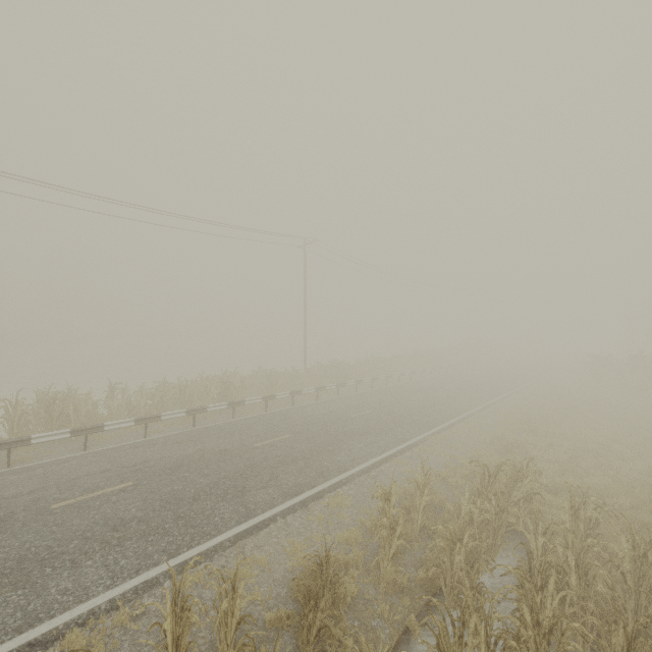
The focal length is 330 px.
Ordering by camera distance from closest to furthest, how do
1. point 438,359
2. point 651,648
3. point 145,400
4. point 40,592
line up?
point 651,648 < point 40,592 < point 145,400 < point 438,359

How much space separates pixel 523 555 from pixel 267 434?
30.1 feet

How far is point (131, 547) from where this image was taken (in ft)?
22.0

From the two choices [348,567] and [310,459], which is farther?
[310,459]

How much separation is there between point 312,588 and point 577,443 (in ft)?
44.0

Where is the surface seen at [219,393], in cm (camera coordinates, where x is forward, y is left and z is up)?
(1775, 580, -369)

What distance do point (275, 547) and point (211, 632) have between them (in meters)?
2.12

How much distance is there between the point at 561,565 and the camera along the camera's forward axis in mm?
5527

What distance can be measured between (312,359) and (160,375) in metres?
21.7

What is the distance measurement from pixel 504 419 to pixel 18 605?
18096mm

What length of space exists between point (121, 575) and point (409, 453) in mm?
9663

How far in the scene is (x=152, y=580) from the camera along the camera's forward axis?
6.03 m

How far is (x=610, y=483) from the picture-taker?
10.7 metres

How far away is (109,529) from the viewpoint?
7203 millimetres

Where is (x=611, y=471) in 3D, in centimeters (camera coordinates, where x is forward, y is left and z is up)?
(1127, -988, -502)

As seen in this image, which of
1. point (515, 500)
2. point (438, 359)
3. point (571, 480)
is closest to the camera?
point (515, 500)

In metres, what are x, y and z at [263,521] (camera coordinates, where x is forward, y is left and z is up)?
(7.92, 1.52, -4.74)

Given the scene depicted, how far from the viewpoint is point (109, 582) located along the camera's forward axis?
5.88 m

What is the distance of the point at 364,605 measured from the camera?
584 centimetres

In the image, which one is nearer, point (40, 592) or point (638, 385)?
point (40, 592)

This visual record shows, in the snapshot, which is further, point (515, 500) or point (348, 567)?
point (515, 500)

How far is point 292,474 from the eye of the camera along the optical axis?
10.2 meters
